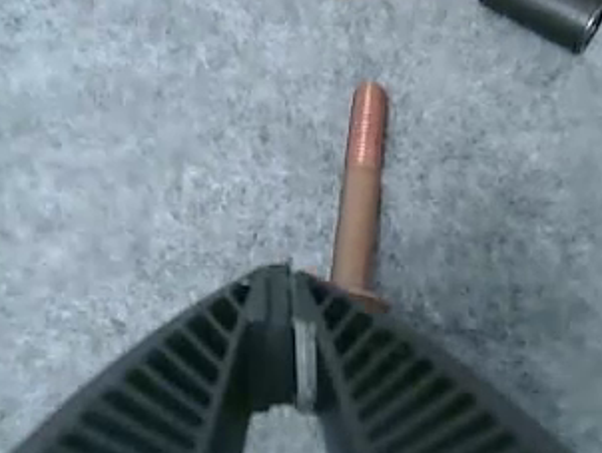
what is distance of point (172,100) to the camera
Answer in millimeters. Just the number. 259
Point (292,420) and point (26,72): distance? Answer in millimeters. Just the number. 127
How far away does point (274,70) sit from the point where this was shot? Answer in millimeters. Just the number. 262
point (26,72) further than 210 mm from cam
Answer yes or no. Yes
need distance point (431,314) to point (122,284)
Answer in millimeters. Just the number. 79
What is the distance between the camera and point (122,284)? Answer in millimeters. Just the number. 236
